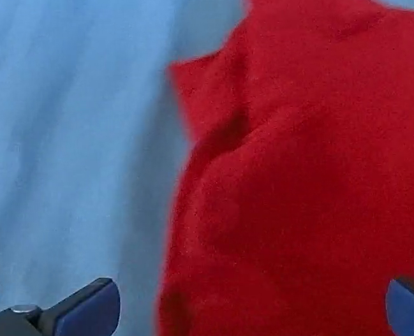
What's the depth of point (40, 195) in this frame?
About 22.9cm
Determine the distance from the red cloth at (361, 168) to point (290, 117).
About 4.4cm
Give me the range from the camera to the red cloth at (361, 168).
About 22.6cm
How far off is point (248, 138) from whoever took this picture?
About 23.5cm
Tell me the distance between the camera and point (290, 117).
About 23.7cm
From the camera, how far is point (199, 292)?
About 19.3cm
